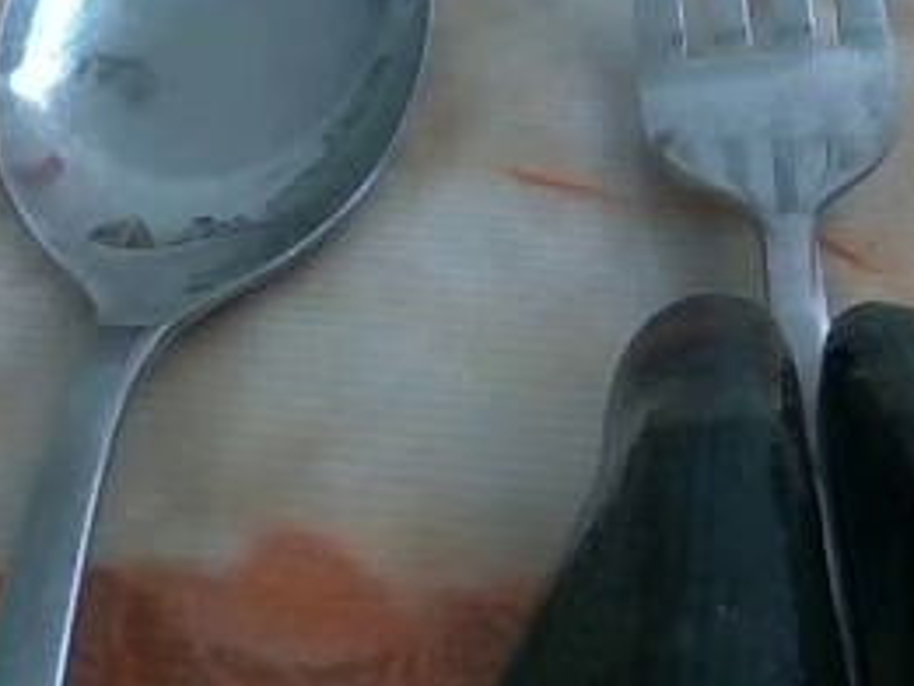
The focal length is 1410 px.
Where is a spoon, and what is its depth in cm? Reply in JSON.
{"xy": [218, 8], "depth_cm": 11.9}
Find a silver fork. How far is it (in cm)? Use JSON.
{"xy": [772, 113], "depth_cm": 12.8}
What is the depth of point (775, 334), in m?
0.108
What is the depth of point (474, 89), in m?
0.130
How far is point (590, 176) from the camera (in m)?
0.124
